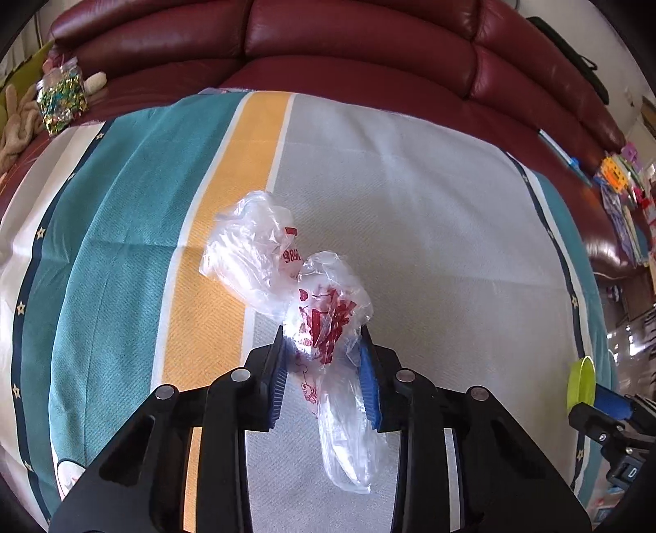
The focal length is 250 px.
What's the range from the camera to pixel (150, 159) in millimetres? It's 177 millimetres away.
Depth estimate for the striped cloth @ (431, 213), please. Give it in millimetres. Somewhere near 186 millimetres.
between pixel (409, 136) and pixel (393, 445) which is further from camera I'd go with pixel (409, 136).
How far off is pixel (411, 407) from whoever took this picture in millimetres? About 62 millimetres from the camera.
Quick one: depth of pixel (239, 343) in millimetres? That's 125 millimetres.
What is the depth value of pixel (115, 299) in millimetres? That's 121 millimetres.
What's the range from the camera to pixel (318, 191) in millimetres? The depth is 179 millimetres.
